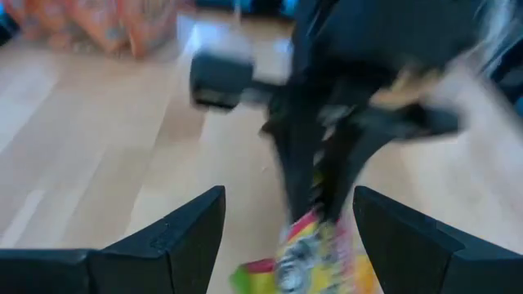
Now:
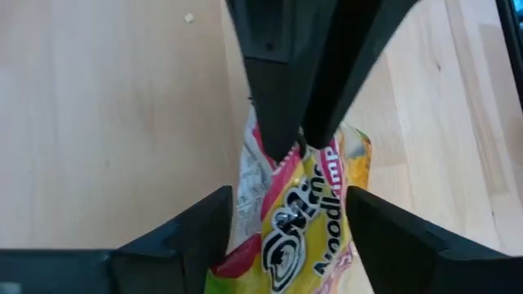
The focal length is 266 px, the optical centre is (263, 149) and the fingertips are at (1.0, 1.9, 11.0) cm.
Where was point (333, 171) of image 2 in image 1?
[340, 254]
